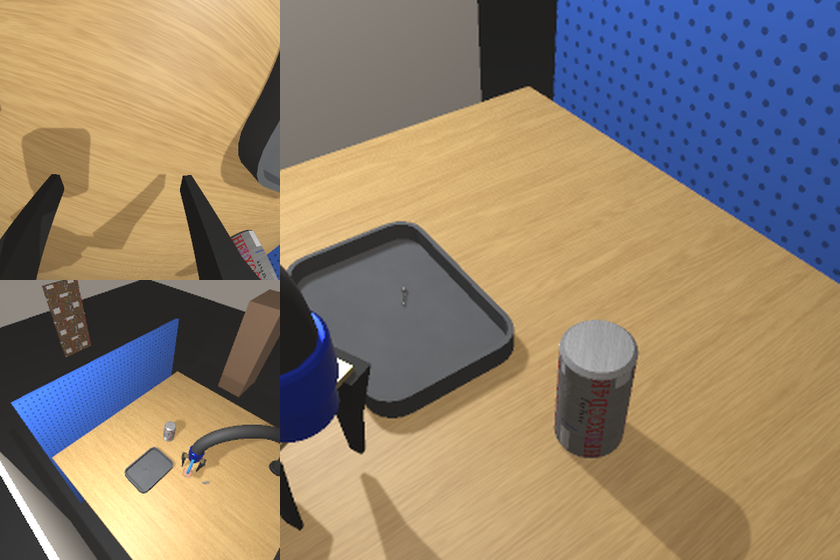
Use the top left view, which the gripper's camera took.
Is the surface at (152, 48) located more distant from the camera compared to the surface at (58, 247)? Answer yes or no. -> no
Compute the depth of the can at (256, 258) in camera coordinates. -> approx. 0.132 m
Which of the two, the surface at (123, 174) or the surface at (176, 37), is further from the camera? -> the surface at (123, 174)
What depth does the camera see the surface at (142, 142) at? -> approx. 0.101 m
